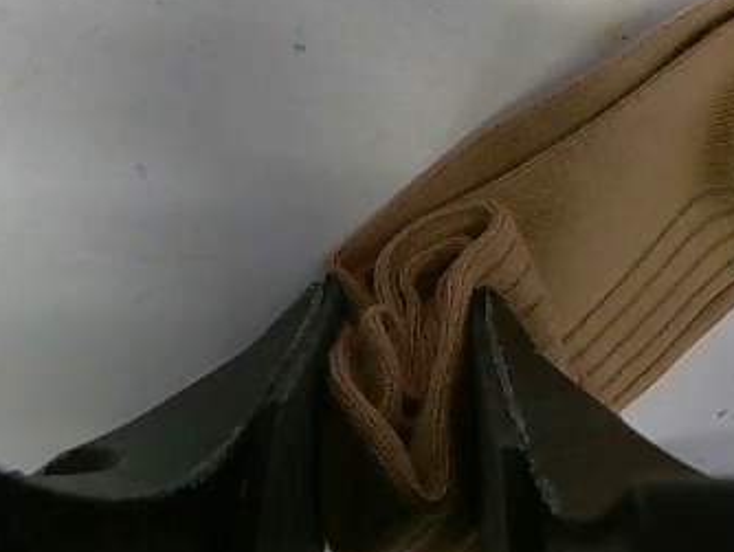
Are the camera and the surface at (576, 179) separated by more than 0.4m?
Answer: No
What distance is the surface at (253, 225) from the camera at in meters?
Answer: 0.147
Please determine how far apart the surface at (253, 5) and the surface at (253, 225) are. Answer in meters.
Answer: 0.036
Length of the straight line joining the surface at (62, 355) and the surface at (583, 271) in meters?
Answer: 0.097
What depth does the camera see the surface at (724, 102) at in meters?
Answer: 0.166
